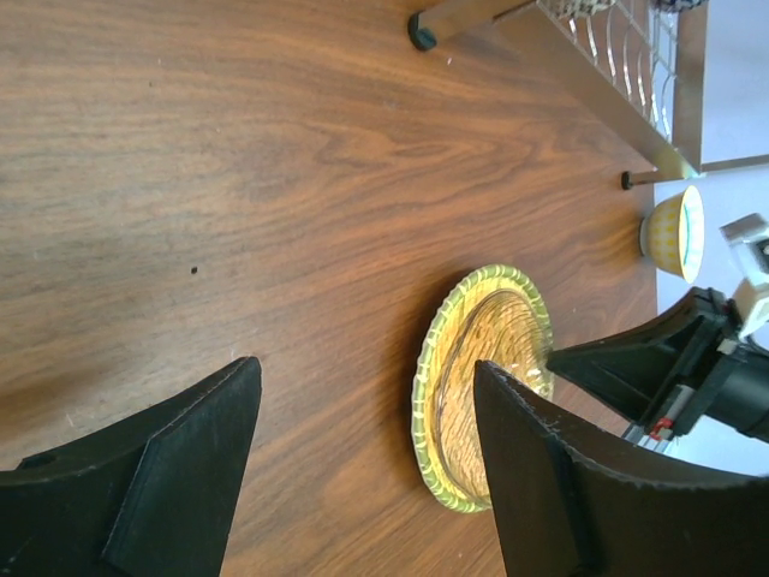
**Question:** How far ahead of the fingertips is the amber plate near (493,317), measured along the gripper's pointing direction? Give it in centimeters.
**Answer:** 13.8cm

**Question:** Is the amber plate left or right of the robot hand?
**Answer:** right

